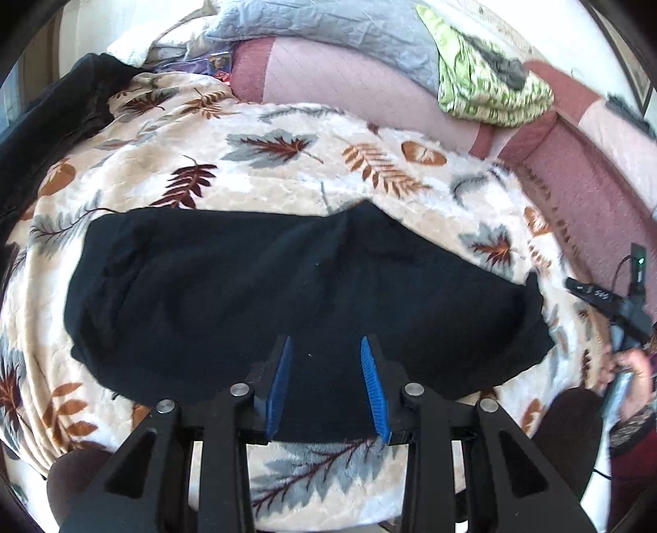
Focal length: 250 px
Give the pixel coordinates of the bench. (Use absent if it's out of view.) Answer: absent
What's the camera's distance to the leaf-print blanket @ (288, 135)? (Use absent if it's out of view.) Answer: About 37.5 centimetres.
